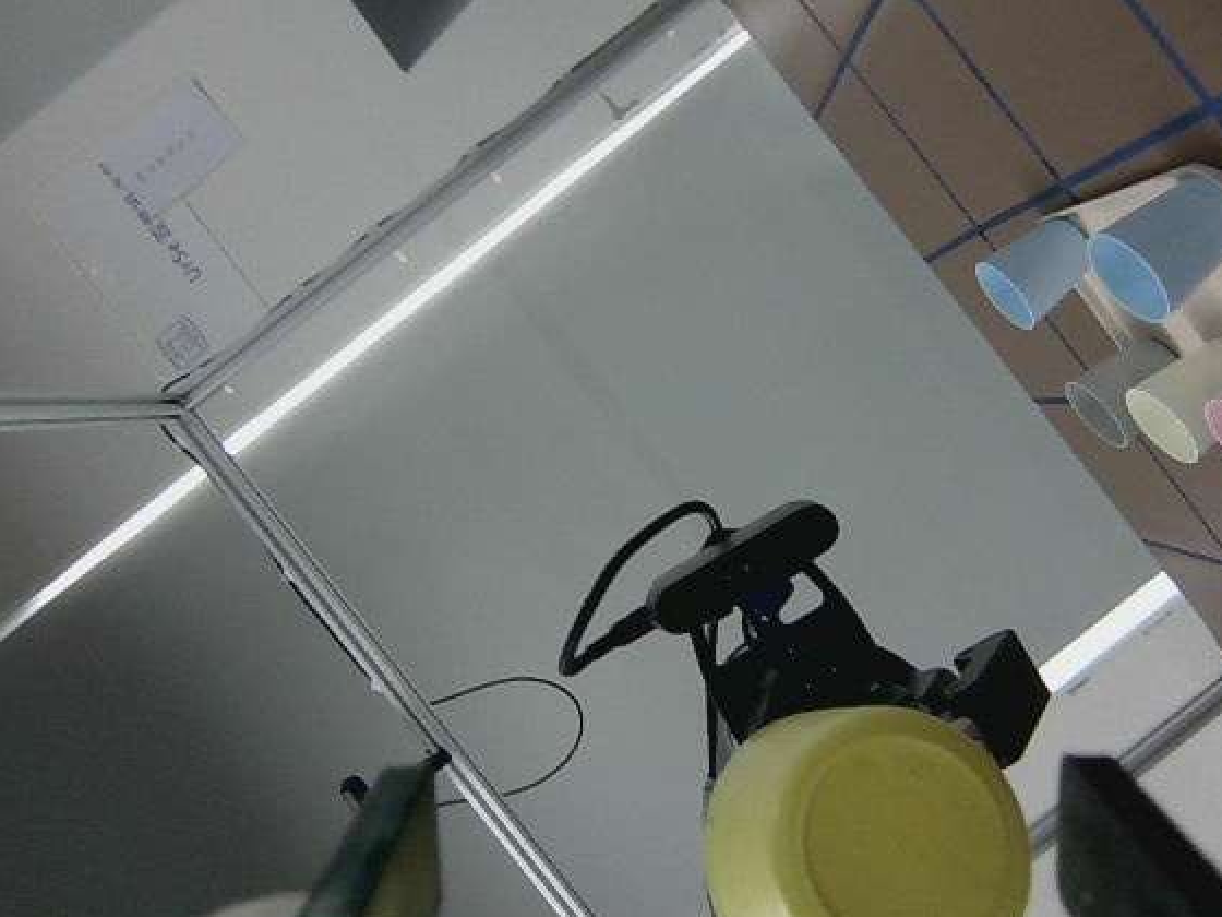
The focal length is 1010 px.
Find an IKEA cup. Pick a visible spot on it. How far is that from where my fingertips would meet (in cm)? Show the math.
Where the fingertips would meet: at (740, 782), depth ≈ 16.0 cm
IKEA cup: at (1026, 276), depth ≈ 90.6 cm
Ahead = object depth - fingertip depth = 90.6 - 16.0 = 74.6 cm
Right of the fingertips ≈ 31.0 cm
Down from the fingertips ≈ -18.3 cm
Total distance = √(ahead² + right² + down²) = √(74.6² + 31.0² + (-18.3)²) = 82.8 cm
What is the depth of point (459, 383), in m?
2.52
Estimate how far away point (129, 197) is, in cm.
247.5
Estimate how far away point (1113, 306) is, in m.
0.97
